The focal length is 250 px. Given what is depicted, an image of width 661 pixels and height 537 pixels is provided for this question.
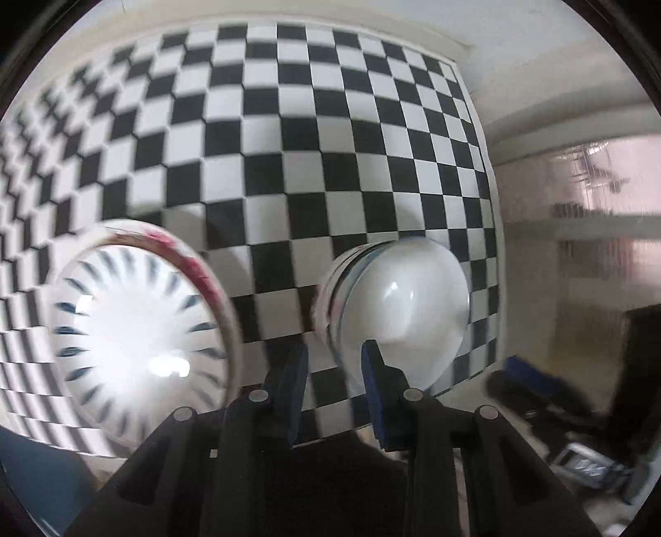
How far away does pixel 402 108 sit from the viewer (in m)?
0.26

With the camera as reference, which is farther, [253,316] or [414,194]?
[414,194]

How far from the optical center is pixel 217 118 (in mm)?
192

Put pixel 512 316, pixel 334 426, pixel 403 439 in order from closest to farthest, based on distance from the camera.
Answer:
pixel 403 439
pixel 334 426
pixel 512 316

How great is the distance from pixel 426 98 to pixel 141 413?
1.721ft

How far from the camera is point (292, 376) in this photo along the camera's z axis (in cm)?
9.1

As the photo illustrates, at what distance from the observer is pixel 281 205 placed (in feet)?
0.74

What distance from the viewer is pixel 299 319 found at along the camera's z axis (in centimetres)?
24.1

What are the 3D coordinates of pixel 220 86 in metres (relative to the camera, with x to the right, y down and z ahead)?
(-0.118, -0.202, 0.187)

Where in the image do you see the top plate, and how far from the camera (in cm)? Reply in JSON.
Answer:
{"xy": [136, 326], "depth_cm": 18.3}

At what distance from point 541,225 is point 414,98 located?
0.36m

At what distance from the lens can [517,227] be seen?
1.458 ft

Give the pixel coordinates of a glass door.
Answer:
(587, 231)

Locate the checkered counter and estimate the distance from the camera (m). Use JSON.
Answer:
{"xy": [289, 145], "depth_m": 0.221}

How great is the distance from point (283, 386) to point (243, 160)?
20.5cm

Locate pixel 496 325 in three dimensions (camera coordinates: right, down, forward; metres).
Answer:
(0.271, 0.074, 0.360)

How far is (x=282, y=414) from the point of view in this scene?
71 mm

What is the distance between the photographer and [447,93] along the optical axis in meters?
0.29

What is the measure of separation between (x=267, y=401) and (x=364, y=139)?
0.871ft

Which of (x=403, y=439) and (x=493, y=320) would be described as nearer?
(x=403, y=439)
